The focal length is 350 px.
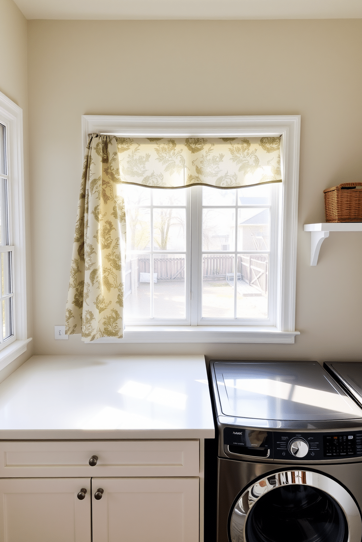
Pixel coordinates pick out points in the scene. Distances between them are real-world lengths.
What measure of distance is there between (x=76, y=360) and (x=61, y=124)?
134 centimetres

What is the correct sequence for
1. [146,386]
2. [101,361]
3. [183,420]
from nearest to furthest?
1. [183,420]
2. [146,386]
3. [101,361]

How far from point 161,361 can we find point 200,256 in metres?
0.66

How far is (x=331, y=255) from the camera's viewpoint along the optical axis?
2010 millimetres

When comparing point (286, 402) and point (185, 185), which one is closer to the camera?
point (286, 402)

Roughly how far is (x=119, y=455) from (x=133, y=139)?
1595mm

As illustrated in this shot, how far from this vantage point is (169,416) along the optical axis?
1408mm

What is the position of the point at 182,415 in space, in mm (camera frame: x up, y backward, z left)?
(-592, -1421, -7)

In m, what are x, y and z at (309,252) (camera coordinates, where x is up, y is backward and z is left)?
(0.11, -2.01, -0.74)

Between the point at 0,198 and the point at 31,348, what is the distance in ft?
2.86

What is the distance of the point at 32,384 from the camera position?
66.0 inches

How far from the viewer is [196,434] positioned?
133 cm

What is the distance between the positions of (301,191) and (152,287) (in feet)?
3.41

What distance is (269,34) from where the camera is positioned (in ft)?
6.22

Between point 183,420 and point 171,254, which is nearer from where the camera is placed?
point 183,420

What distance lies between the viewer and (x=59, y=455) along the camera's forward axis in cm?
136

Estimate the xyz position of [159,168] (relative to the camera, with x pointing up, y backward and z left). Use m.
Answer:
(0.59, -1.99, 0.12)

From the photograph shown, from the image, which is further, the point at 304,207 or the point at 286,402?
the point at 304,207

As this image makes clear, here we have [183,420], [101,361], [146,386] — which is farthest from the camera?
[101,361]

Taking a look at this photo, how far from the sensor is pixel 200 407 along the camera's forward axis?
58.4 inches

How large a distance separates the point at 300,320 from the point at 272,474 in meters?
0.93

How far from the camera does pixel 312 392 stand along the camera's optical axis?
1621 mm

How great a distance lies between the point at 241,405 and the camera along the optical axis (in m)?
1.50
